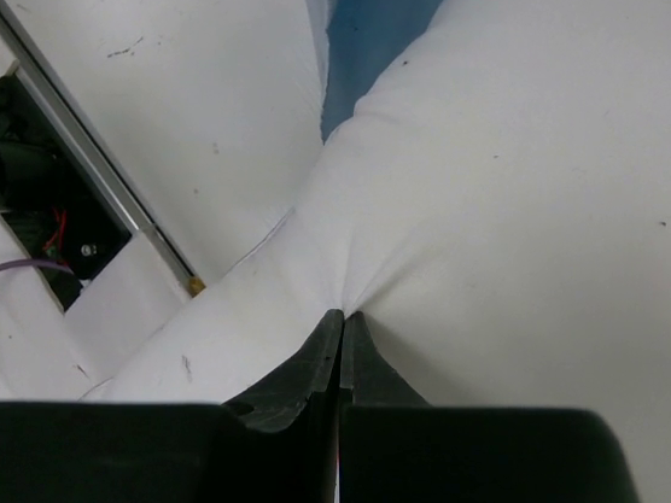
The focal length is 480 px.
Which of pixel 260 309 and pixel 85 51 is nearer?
pixel 260 309

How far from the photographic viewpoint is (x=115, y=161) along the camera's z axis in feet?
1.432

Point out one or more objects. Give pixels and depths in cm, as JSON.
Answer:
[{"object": "pillow", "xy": [547, 214], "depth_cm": 14.3}]

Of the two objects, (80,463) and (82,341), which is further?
(82,341)

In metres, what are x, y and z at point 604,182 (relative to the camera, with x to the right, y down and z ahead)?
(0.084, -0.022, 0.143)

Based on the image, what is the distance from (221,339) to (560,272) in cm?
11.8

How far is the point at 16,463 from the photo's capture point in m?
0.032

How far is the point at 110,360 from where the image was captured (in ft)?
1.475

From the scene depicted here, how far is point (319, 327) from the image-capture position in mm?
123

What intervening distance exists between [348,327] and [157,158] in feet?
1.146

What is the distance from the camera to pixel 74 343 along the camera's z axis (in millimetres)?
464

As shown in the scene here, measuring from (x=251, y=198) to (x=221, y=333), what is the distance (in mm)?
227

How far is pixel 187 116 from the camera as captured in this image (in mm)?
404

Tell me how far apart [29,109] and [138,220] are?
0.152 meters

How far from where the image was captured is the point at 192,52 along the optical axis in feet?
1.299

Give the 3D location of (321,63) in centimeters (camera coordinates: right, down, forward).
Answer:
(-1.0, -14.1, 35.7)

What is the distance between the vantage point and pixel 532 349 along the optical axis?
0.141 meters

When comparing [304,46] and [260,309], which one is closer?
[260,309]
